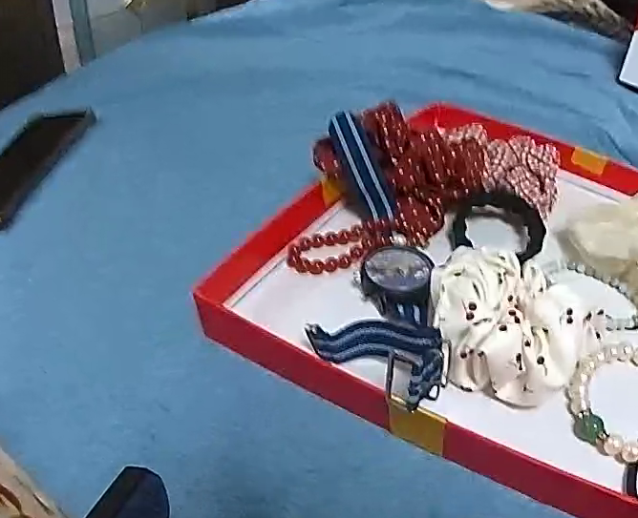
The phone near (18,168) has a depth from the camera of 433 mm.
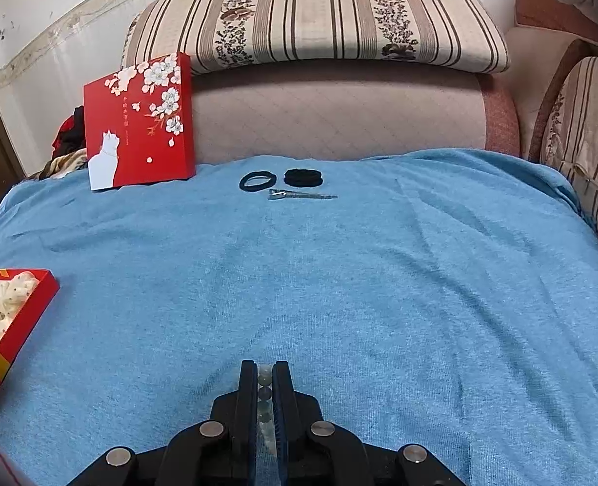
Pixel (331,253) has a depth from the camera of 292 mm.
